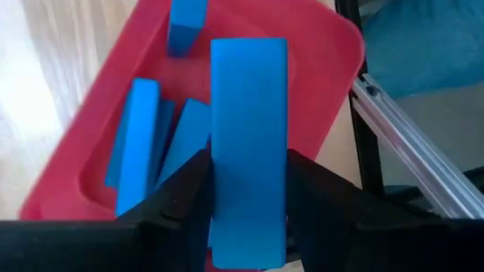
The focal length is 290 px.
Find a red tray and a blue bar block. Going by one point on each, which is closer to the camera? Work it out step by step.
Red tray: pixel (259, 7), depth ≈ 19.8 cm
Blue bar block: pixel (144, 93), depth ≈ 15.4 cm
Comparison: 15.4 < 19.8
Answer: blue bar block
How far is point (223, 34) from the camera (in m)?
0.222
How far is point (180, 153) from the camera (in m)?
0.180
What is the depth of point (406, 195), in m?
0.244
